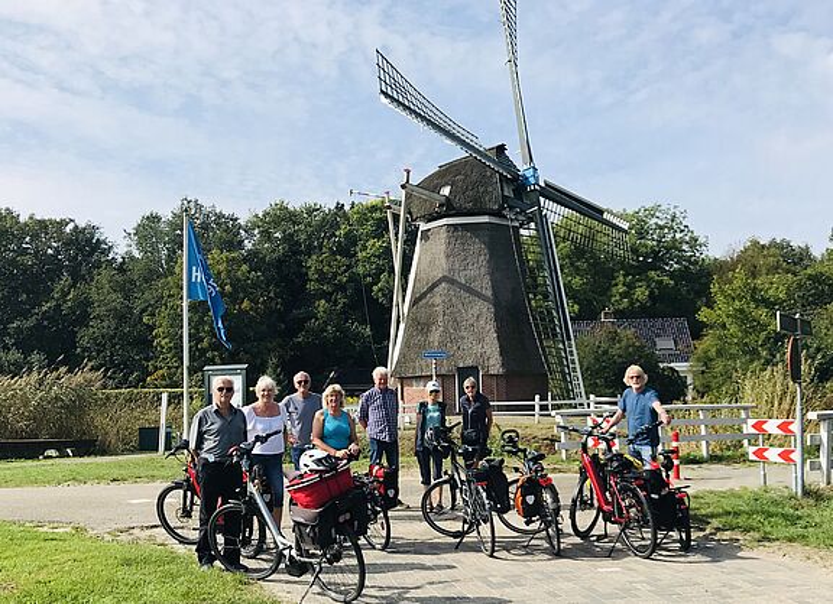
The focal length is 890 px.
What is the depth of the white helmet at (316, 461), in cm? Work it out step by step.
Endpoints: (299, 463), (338, 461)
True size ~ 31.3 cm
Apparent size = sqrt((338 - 299)**2 + (463 - 461)**2) = 39 px
Distance from the camera = focal length * true size / apparent size = 890 * 31.3 / 39 = 714.3 cm
